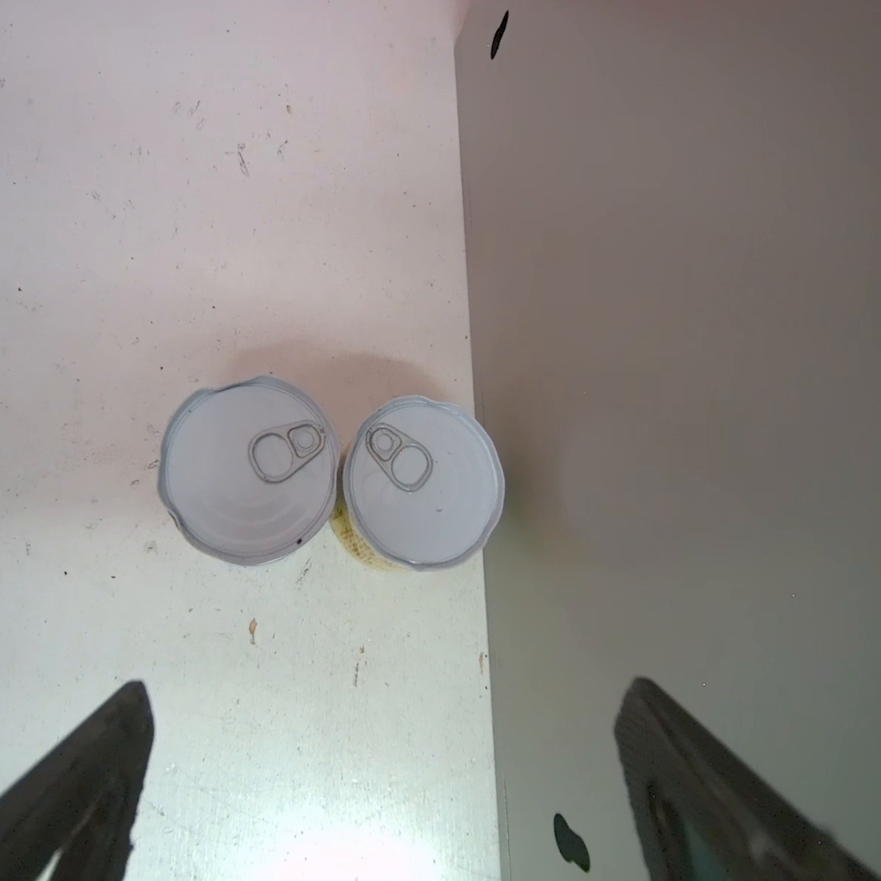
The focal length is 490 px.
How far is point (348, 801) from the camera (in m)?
0.236
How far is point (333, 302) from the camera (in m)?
0.299
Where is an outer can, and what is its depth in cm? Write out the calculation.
Position in the image: (248, 463)
Edges: (158, 494), (339, 451)
Apparent span = sqrt((339 - 158)^2 + (494 - 451)^2) = 186 px
Real span: about 7.4 cm
Distance = focal length * real span / apparent span = 490 * 7.4 / 186 = 19.5 cm
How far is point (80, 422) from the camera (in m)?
0.251
